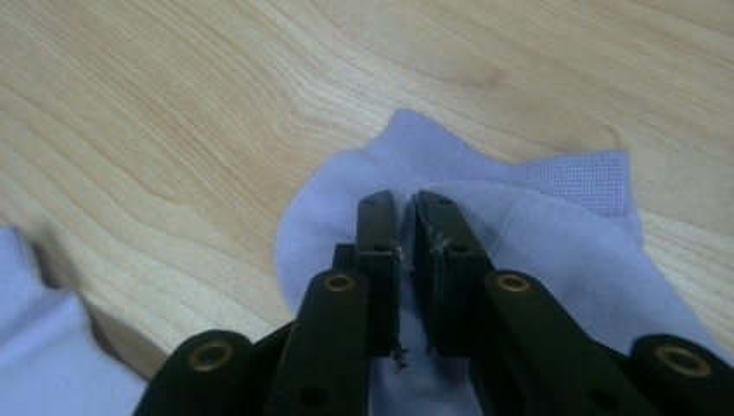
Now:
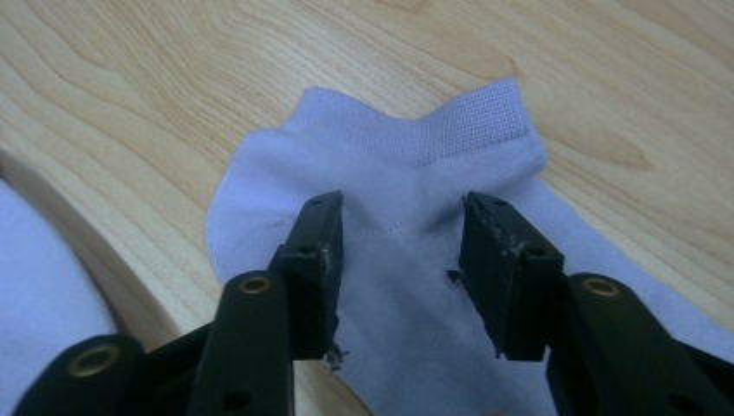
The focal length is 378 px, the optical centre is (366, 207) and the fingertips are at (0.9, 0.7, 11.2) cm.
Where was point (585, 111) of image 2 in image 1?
[710, 179]
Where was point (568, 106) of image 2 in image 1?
[688, 176]
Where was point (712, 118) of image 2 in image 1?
out of view
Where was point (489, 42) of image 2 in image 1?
[581, 110]
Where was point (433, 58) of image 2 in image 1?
[521, 139]
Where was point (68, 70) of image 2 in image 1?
[142, 210]
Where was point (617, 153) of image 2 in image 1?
out of view
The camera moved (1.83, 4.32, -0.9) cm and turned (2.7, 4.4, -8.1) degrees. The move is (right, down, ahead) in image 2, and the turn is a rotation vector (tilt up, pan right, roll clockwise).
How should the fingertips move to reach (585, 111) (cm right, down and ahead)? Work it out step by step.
Match in image 1: (710, 179)
Lens distortion: small
Without the rotation = (710, 179) rotated by (-2.7, -4.4, 8.1) degrees = (660, 242)
Shift in y = 242 - 111 = 131 px
Pixels from centre = 242 - 207 = 35 px
Depth = (focal length * move down - pixels from centre * move ahead) / shift = (378 * 4.32 - 35 * (-0.9)) / 131 = (1632.96 - (-31.5)) / 131 = 1664.46 / 131 = 12.7 cm
Right of the camera ~ 7.5 cm
Down from the camera ~ -3.3 cm
From the fingertips = (right, down, depth) - fingertips = (7.5, -3.3, 12.7) - (0.9, 0.7, 11.2) = (6.6, -4.0, 1.5) cm
Would closing now pinch that exact spot? no
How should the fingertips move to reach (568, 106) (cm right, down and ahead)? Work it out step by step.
Match in image 1: (688, 176)
Lens distortion: small
Without the rotation = (688, 176) rotated by (-2.7, -4.4, 8.1) degrees = (641, 236)
Shift in y = 236 - 106 = 130 px
Pixels from centre = 236 - 207 = 29 px
Depth = (focal length * move down - pixels from centre * move ahead) / shift = (378 * 4.32 - 29 * (-0.9)) / 130 = (1632.96 - (-26.1)) / 130 = 1659.06 / 130 = 12.8 cm
Right of the camera = (x - centre x) * depth / focal length = (568 - 366) * 12.8 / 378 = 6.8 cm
Down from the camera = (y - centre y) * depth / focal length = (106 - 207) * 12.8 / 378 = -3.4 cm
From the fingertips = (right, down, depth) - fingertips = (6.8, -3.4, 12.8) - (0.9, 0.7, 11.2) = (5.9, -4.1, 1.6) cm
Would closing now pinch that exact spot? no
